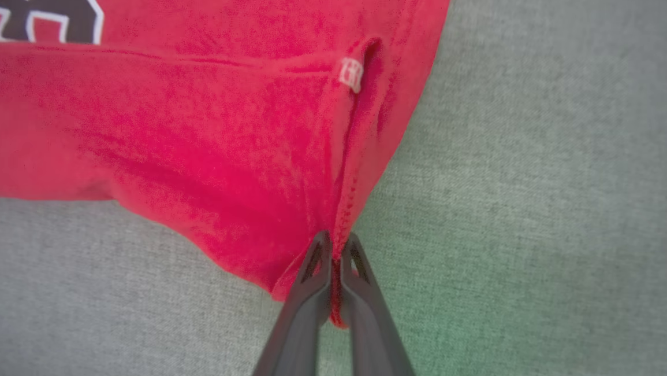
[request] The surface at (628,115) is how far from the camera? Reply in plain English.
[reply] Depth: 0.109 m.
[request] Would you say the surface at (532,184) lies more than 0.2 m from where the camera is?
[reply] no
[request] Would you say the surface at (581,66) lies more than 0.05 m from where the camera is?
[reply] yes
